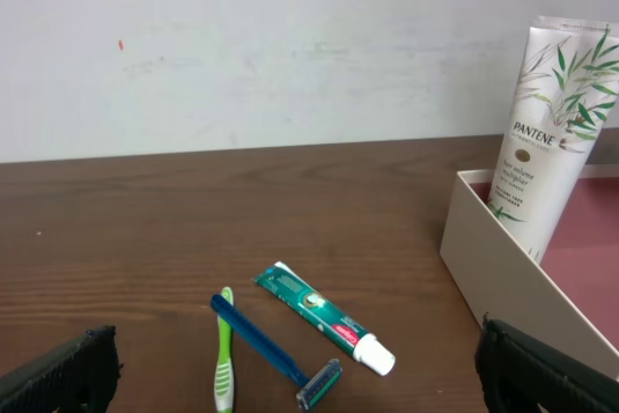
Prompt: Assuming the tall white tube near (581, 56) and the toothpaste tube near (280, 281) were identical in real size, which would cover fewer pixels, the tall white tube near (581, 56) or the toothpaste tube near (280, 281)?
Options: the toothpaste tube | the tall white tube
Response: the toothpaste tube

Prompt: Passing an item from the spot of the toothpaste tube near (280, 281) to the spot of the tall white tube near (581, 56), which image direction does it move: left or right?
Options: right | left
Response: right

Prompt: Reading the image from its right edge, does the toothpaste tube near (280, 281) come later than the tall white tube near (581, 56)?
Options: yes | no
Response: yes

